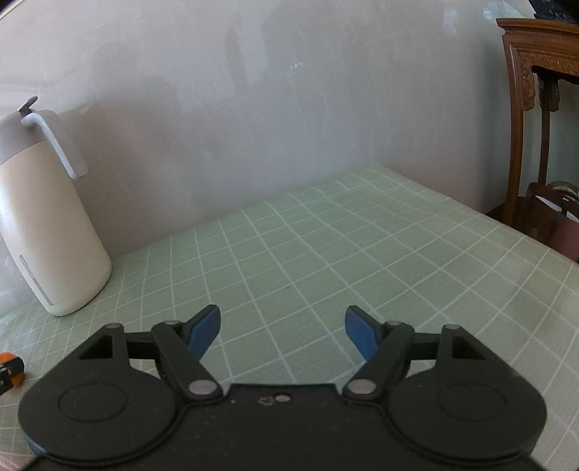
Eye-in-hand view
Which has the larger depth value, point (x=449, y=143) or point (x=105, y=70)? point (x=449, y=143)
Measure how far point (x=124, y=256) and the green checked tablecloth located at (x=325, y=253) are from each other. 305 millimeters
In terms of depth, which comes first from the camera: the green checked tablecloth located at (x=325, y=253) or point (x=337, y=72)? the green checked tablecloth located at (x=325, y=253)
